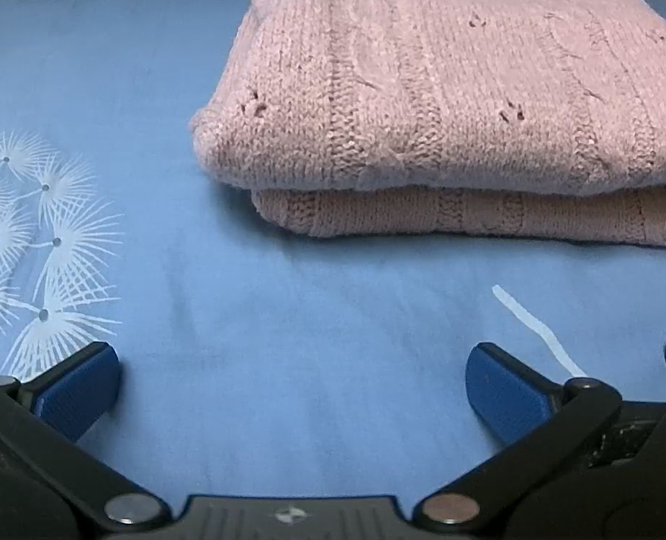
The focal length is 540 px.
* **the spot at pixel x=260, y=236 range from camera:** 0.18 meters
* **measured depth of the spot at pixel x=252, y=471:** 0.13 meters
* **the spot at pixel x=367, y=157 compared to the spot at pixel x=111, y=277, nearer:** the spot at pixel x=367, y=157
